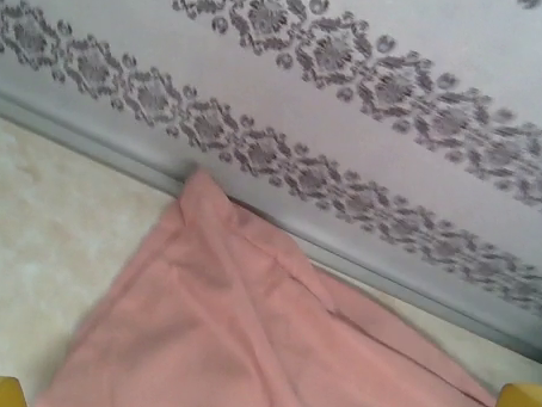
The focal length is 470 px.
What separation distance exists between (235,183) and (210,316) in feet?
0.503

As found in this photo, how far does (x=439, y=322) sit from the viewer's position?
22.24 inches

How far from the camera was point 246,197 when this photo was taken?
530mm

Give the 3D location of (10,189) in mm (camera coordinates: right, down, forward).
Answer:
(-236, -13, 417)

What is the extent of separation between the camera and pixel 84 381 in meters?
0.360

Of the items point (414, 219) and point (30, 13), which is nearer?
point (30, 13)

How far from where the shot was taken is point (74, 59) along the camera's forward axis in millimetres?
433

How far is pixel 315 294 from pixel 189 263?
0.133 metres

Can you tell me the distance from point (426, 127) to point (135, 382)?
13.02 inches

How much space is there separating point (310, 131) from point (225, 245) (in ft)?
0.459

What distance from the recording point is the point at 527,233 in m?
0.491

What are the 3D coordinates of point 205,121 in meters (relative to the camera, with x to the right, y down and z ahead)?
(-0.063, -0.079, 0.461)

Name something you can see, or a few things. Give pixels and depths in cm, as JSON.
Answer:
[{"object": "patterned back wall", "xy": [359, 51], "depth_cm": 37.8}]

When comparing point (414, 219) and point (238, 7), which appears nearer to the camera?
point (238, 7)

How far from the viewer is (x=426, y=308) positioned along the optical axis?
57.1cm

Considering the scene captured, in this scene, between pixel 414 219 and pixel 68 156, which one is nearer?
pixel 68 156

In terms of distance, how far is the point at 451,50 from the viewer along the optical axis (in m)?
0.364

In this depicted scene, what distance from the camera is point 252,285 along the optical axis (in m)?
0.470
